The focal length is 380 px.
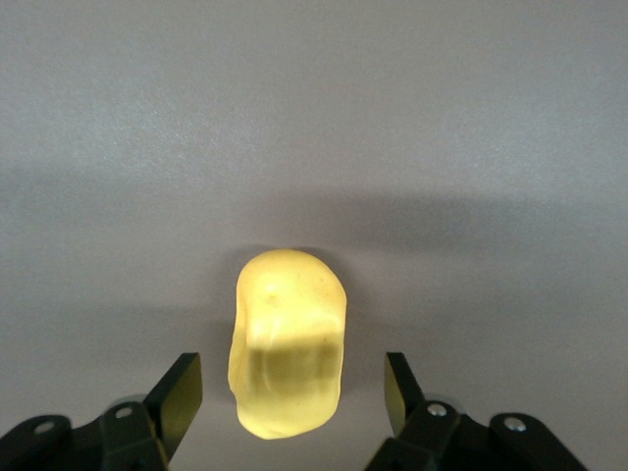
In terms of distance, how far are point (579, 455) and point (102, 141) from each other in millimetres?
308

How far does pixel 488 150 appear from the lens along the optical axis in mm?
192

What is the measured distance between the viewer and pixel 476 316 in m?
0.203

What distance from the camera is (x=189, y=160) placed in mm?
185

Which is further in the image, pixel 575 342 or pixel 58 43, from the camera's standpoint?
pixel 575 342

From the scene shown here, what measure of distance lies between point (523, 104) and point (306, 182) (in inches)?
4.55

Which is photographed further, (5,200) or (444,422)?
(5,200)

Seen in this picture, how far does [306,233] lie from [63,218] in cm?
12.0

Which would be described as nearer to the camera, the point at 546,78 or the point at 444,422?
the point at 444,422

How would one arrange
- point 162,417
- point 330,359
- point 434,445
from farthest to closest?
point 330,359
point 162,417
point 434,445

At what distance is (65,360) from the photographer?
195 millimetres

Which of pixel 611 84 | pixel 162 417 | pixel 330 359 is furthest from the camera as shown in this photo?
pixel 611 84

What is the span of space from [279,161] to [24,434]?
13.9cm

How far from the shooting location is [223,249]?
0.193 m

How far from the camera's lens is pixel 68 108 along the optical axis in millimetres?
179

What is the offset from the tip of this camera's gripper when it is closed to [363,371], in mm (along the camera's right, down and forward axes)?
(35, 8, 39)

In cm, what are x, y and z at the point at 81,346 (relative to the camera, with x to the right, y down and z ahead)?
(-12.1, 5.5, 19.4)

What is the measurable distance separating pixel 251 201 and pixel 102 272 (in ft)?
0.273

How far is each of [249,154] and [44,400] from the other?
168mm

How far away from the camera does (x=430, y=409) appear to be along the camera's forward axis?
0.111m

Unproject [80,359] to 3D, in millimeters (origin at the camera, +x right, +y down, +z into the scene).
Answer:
(-122, 62, 195)

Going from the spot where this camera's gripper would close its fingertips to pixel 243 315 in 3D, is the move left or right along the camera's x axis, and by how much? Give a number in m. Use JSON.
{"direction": "left", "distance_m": 0.022}

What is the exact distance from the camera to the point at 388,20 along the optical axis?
18.1 cm

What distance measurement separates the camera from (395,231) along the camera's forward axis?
0.195 m

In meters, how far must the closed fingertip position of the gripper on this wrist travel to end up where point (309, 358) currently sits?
0.013

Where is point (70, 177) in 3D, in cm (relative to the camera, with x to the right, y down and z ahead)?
(-12.0, -3.0, 18.3)

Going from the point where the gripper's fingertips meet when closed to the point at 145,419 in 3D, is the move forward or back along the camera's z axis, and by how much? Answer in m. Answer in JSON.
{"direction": "back", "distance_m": 0.058}
